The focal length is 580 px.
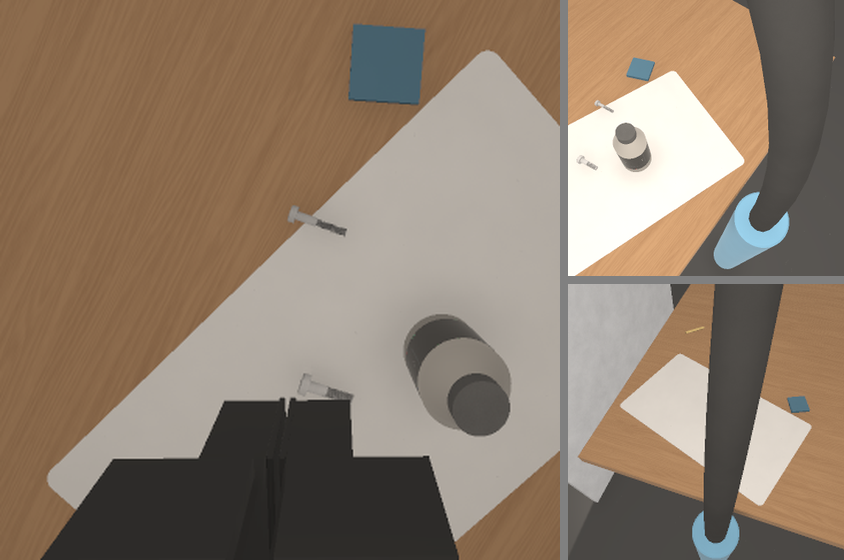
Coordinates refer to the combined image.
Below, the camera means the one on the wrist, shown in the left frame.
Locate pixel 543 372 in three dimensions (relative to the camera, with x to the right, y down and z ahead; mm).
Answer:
(187, 66, 392)

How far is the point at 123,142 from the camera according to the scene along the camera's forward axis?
39.3cm

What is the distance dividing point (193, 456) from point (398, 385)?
0.156 m

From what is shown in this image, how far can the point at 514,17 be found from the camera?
35.9cm

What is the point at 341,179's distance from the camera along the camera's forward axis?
0.384 m

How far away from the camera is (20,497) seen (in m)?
0.439

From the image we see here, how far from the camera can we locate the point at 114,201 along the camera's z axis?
400 millimetres

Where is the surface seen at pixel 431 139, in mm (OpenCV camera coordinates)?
(101, -93, 374)

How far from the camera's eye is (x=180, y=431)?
42.1 cm

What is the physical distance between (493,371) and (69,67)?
1.063ft

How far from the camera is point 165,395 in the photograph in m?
0.417

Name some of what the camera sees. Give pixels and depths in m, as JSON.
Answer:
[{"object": "bolt", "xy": [313, 221], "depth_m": 0.381}, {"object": "bottle", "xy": [458, 375], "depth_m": 0.302}, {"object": "tile", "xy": [386, 64], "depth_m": 0.364}]

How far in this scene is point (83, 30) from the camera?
0.384 m
